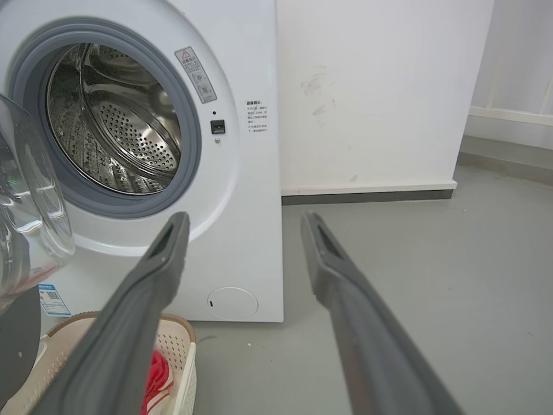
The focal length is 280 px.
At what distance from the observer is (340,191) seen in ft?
3.827

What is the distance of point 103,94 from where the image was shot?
777 mm

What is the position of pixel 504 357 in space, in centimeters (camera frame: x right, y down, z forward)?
(47.1, 31.1, 63.4)

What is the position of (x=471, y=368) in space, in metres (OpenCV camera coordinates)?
(0.393, 0.326, 0.616)

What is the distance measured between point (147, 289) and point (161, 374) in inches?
22.33

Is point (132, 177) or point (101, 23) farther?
point (132, 177)

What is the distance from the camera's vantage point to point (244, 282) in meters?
0.609

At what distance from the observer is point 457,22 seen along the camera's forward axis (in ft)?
2.963

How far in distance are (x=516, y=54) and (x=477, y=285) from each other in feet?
3.439

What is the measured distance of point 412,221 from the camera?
1079 millimetres

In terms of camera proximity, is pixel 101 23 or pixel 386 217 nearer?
pixel 101 23

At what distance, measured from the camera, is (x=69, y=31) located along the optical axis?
1.247ft

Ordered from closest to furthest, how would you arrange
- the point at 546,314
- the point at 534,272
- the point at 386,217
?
the point at 546,314 → the point at 534,272 → the point at 386,217

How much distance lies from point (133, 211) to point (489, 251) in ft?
3.305

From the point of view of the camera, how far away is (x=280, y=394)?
570mm

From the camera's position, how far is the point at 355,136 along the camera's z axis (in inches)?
42.09

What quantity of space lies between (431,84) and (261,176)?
2.670 feet

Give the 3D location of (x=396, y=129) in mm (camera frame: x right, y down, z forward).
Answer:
(418, -276, 1061)

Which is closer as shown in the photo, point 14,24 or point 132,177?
point 14,24

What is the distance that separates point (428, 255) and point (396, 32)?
686 millimetres

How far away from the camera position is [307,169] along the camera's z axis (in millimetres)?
1130

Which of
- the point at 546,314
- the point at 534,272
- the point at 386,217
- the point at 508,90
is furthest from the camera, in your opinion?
the point at 508,90

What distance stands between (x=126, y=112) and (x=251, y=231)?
584 mm
